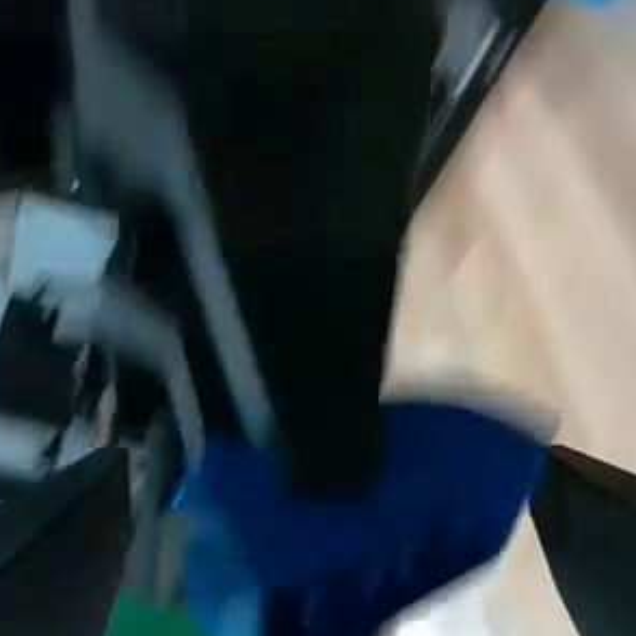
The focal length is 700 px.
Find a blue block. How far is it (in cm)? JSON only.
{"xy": [303, 570], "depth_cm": 8.5}
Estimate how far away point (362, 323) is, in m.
0.098
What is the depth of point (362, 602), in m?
0.091
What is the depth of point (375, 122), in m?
0.104
